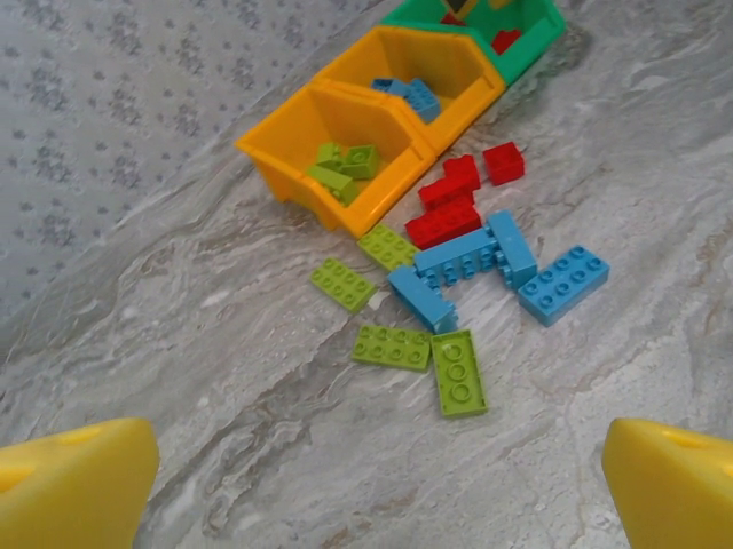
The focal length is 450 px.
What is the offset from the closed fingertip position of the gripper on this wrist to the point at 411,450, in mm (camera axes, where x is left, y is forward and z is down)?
(-27, 226, 90)

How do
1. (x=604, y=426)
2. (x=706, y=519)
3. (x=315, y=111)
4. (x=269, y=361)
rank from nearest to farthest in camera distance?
(x=706, y=519)
(x=604, y=426)
(x=269, y=361)
(x=315, y=111)

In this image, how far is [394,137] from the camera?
46.0 cm

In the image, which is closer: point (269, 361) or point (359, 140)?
point (269, 361)

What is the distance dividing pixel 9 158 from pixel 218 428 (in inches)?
16.53

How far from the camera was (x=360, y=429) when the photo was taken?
33.9 cm

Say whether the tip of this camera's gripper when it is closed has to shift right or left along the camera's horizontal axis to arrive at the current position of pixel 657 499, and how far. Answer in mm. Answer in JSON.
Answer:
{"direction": "right", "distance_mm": 48}

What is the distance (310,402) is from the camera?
14.39 inches

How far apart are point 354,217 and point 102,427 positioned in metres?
0.345

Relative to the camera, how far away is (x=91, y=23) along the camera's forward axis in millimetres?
528

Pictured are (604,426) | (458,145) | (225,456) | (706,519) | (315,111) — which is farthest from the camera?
(315,111)

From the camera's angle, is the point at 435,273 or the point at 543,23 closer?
the point at 435,273

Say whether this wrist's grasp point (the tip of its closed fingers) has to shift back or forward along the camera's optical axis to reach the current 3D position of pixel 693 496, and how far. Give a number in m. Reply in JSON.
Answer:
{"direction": "back", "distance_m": 0.025}

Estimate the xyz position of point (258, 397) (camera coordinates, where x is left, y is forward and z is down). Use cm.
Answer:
(9.7, 38.3, 10.4)

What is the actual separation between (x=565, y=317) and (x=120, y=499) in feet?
1.065

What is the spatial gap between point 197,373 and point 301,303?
0.116 meters

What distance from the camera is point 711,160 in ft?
1.258

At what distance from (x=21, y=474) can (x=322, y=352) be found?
0.322 m

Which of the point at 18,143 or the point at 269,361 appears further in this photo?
the point at 18,143

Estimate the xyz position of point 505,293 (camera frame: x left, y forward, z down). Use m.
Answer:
(-0.110, 0.369, 0.015)

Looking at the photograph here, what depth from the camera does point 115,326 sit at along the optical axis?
0.491 meters

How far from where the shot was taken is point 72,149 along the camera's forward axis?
1.840ft

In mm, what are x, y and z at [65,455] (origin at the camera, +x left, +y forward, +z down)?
(50, 72, 29)

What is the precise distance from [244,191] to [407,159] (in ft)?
0.757

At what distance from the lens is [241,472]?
348 mm

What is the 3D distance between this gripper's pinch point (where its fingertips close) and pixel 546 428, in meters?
0.248

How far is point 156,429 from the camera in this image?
39.6 cm
